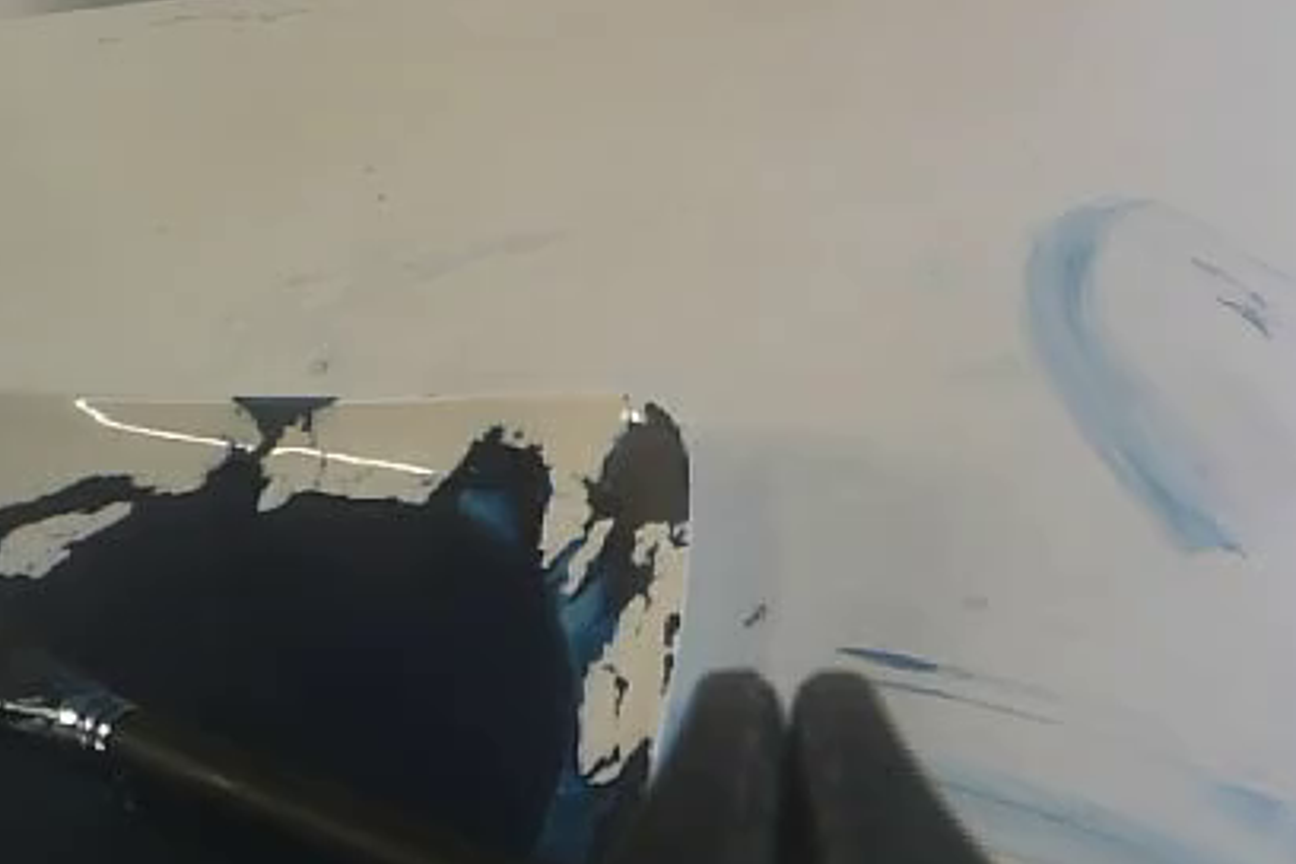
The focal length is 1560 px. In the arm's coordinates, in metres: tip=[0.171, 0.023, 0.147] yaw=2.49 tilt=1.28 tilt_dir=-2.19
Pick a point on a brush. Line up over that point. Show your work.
Brush: at (217, 779)
Spot straight below the gripper: below the image
Offset right in the image ≈ -0.119 m
Offset up in the image ≈ 0.125 m
Image right, in the arm's axes = (cos(yaw), sin(yaw)) = (cos(2.49), sin(2.49)) = (-0.795, 0.606)
Image up, in the arm's axes = (-sin(yaw), cos(yaw)) = (-0.606, -0.795)
Move = offset right * image right + offset up * image up = -0.119 * (-0.795, 0.606) + 0.125 * (-0.606, -0.795) = (0.019, -0.171) m
Target = tip + move = (0.171, 0.023) + (0.019, -0.171) = (0.190, -0.148) m
Length of the move = sqrt(0.019^2 + (-0.171)^2) = 0.172 m
Lined up already (within 0.02 m)? 0.172 >= 0.02, so no
